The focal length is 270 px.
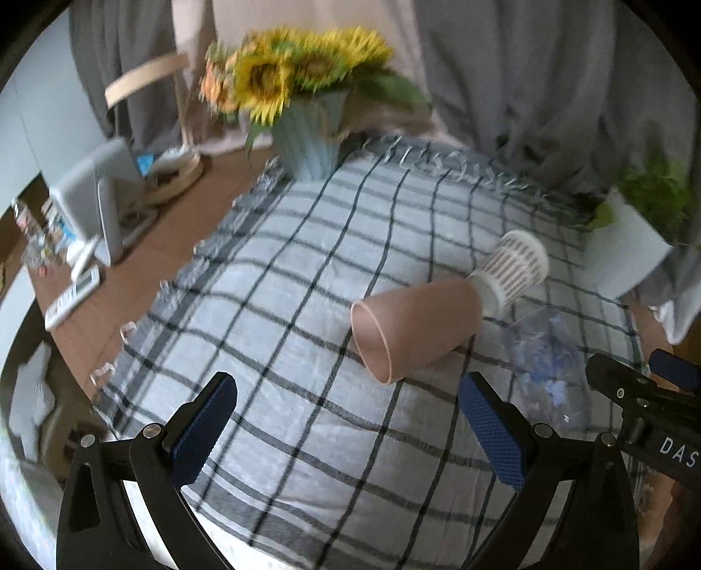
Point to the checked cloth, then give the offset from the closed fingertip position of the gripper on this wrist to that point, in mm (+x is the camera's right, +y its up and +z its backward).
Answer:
[307, 281], offset (-44, 53, -169)

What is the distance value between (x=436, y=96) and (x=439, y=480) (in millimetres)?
592

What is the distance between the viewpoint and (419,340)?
0.648 ft

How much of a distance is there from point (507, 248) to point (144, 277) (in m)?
0.484

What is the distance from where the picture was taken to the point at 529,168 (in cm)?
37.6

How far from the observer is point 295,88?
0.242 metres

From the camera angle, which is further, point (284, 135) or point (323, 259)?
point (284, 135)

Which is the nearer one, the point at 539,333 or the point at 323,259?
the point at 539,333

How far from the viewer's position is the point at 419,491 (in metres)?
0.176

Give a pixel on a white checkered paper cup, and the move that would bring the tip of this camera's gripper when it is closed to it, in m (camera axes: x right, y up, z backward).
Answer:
(513,268), offset (0.173, 0.066, -0.111)

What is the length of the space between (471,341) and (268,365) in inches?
8.07

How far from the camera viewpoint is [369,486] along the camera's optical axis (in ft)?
0.595

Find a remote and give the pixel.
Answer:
(72,298)

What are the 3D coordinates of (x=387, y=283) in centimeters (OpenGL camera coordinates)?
(4.5, 1.7, -30.1)

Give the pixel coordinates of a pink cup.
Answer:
[416,329]

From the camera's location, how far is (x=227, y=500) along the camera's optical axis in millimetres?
167

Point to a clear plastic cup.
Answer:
[548, 364]

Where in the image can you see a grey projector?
(97, 197)

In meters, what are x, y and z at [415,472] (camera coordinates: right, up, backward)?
(0.057, -0.146, -0.187)

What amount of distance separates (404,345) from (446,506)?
0.149 meters

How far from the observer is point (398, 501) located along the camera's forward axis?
0.172m

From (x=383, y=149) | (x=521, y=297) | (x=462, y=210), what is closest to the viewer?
(x=521, y=297)

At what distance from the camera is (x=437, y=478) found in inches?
7.14
